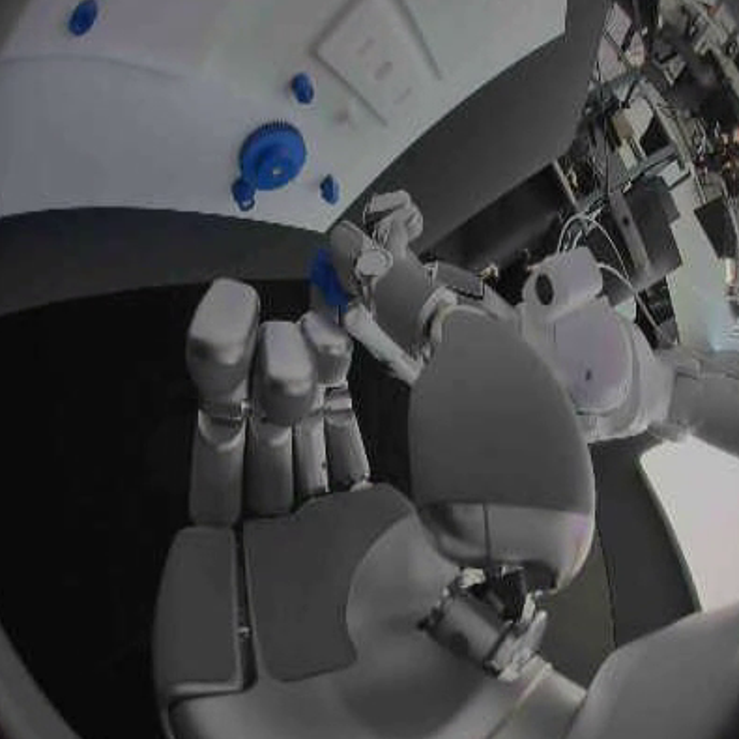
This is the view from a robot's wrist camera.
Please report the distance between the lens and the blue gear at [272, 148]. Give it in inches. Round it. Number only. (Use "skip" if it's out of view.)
6
